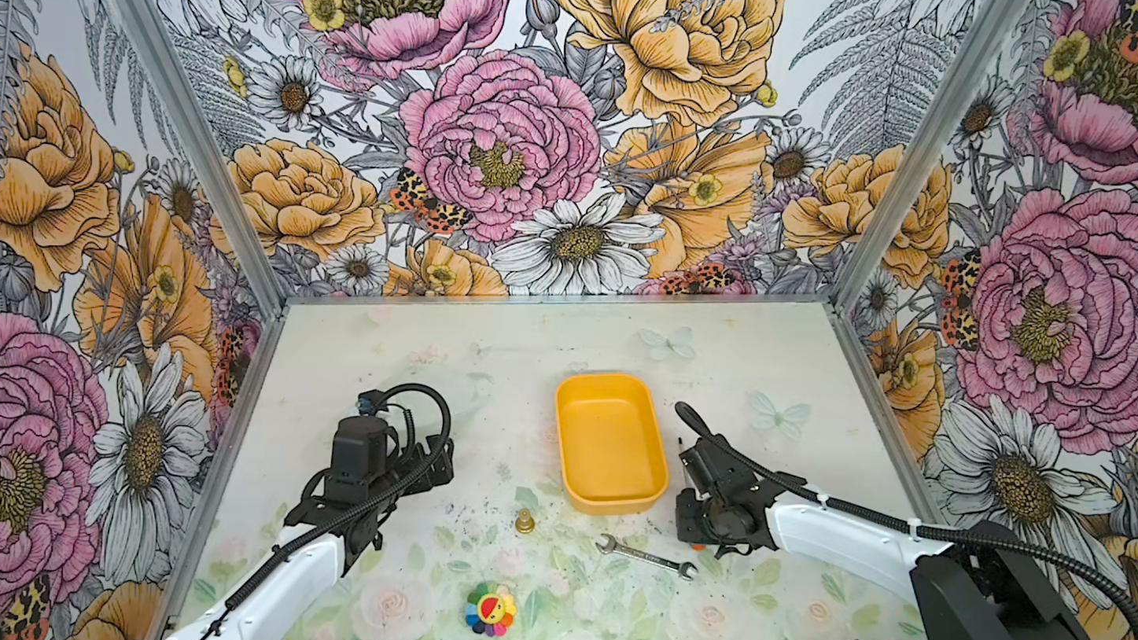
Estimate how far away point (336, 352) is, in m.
1.156
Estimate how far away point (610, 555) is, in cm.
89.8
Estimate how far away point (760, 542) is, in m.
0.664
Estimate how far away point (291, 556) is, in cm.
55.5
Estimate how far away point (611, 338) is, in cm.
117.5
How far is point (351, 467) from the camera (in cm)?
66.8
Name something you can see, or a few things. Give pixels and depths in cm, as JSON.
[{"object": "rainbow flower toy", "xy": [492, 607], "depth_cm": 83.3}]
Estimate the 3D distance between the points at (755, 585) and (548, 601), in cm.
30.3
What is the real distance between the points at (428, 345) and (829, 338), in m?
0.797
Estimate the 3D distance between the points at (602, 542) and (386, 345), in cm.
55.9
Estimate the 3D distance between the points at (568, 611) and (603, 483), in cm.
20.1
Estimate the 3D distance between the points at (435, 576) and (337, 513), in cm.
29.6
